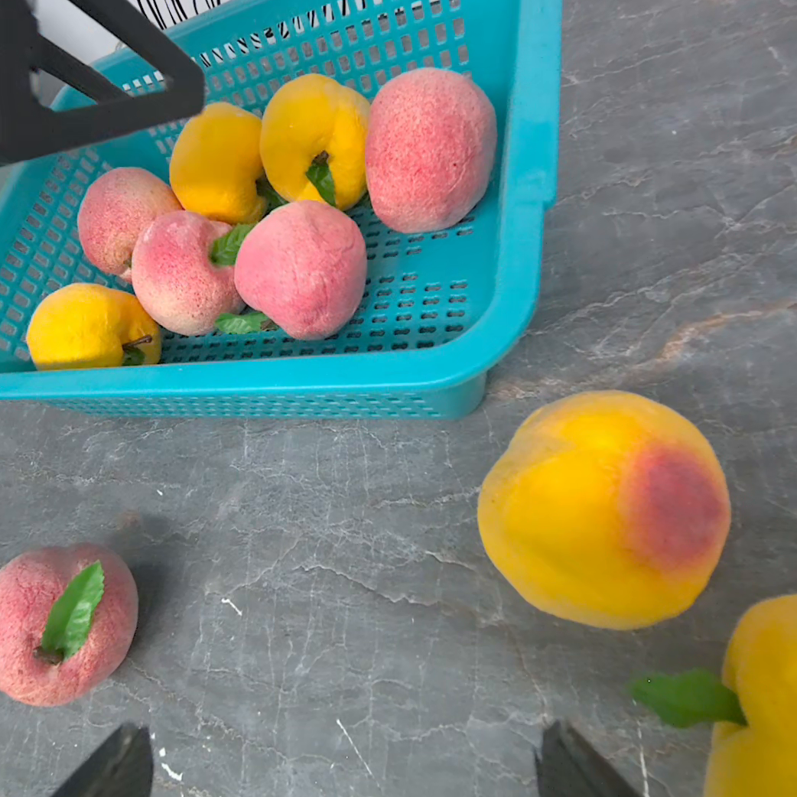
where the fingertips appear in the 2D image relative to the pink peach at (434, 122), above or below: below
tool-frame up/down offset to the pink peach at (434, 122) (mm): 90 up
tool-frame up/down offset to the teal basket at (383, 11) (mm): 146 up
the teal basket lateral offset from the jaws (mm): 19 right
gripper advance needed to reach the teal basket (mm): 306
